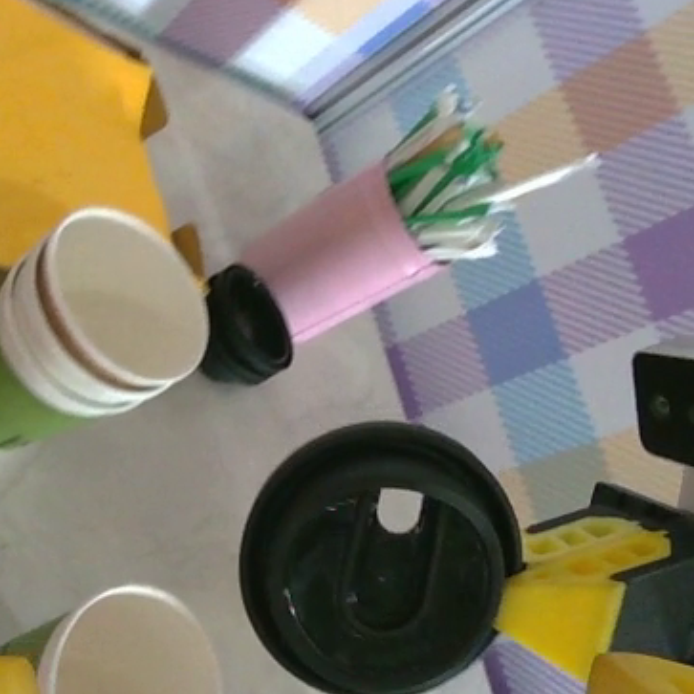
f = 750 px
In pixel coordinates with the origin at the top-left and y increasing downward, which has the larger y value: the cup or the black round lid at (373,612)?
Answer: The black round lid.
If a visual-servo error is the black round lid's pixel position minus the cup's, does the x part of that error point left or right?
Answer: Right.
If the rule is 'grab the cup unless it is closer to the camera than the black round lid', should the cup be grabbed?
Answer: Yes.
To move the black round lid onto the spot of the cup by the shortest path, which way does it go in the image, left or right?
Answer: Left.
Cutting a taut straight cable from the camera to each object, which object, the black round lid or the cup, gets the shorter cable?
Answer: The black round lid.
